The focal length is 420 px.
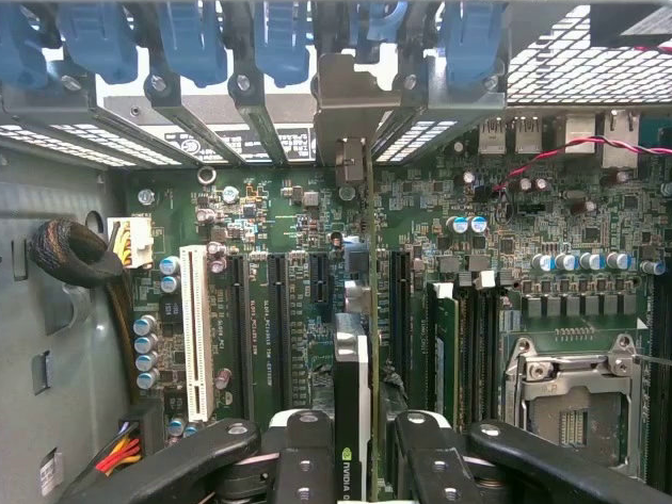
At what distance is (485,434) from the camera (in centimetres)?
9.7

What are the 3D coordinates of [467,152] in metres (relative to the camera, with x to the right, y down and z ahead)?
(0.066, -0.050, 0.210)

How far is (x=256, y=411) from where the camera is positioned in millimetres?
218

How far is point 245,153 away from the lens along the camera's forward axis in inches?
7.53

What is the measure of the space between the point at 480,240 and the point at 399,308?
0.06m

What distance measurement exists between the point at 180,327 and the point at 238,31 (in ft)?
0.52

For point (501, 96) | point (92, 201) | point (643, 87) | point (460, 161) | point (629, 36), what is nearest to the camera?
point (629, 36)

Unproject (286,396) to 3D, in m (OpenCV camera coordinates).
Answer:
(-0.026, 0.076, 0.217)

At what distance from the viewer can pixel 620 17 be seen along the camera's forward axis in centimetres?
7.8

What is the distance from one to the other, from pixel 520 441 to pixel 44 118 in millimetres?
140

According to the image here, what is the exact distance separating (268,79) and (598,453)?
0.25 metres

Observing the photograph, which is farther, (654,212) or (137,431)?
(654,212)

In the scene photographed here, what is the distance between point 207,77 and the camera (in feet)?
0.31

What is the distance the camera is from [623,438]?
0.23 metres

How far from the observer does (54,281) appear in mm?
162

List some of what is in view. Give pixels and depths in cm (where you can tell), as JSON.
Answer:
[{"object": "processor socket", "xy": [570, 405], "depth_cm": 22.4}, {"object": "motherboard", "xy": [283, 224], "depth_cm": 21.3}, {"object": "gpu", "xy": [355, 359]}]

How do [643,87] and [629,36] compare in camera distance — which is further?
[643,87]

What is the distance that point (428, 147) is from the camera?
0.540ft
